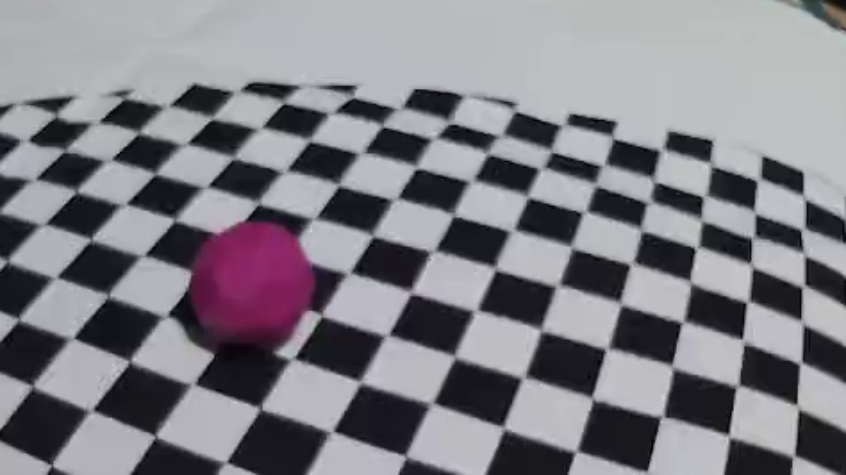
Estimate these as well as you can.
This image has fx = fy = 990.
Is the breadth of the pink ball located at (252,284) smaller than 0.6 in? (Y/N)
N.
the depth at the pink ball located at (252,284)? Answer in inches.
10 in.
